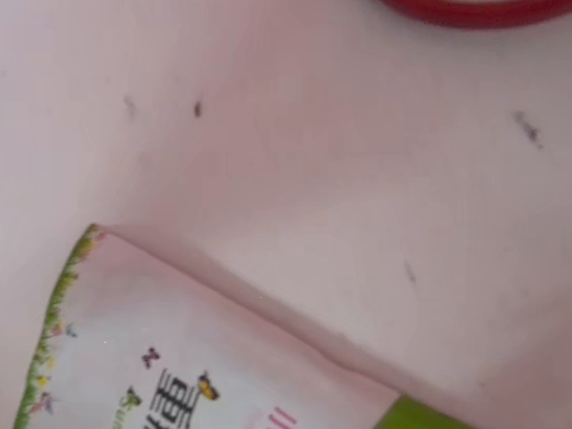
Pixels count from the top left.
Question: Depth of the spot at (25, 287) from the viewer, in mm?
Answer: 158 mm.

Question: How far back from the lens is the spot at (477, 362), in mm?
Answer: 119 mm.

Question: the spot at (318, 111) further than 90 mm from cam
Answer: Yes.

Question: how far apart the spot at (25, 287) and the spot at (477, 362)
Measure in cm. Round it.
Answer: 13 cm.

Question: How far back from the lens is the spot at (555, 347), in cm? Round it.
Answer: 12 cm.

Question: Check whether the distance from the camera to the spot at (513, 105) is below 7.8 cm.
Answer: No.

